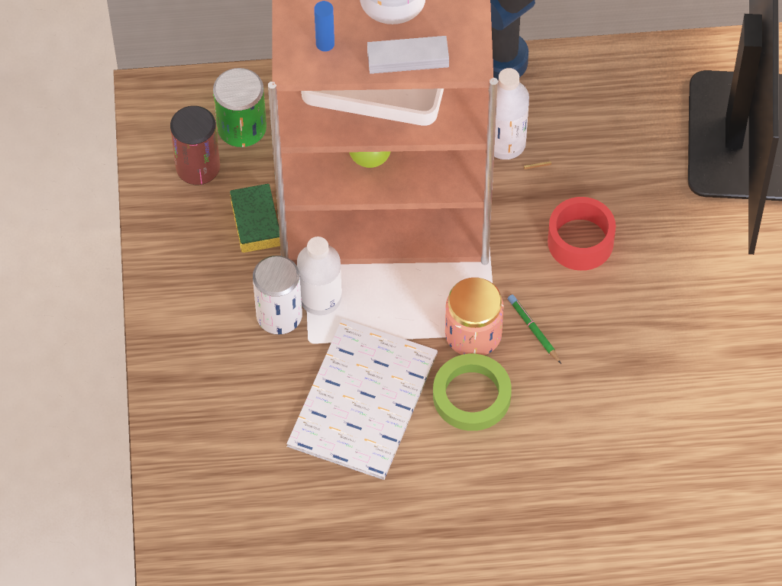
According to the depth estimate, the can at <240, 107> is 4.2 meters from the camera.
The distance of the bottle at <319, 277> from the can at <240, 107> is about 0.3 meters.
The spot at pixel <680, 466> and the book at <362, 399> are 0.5 meters apart.
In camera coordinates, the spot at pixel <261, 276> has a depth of 4.0 meters.
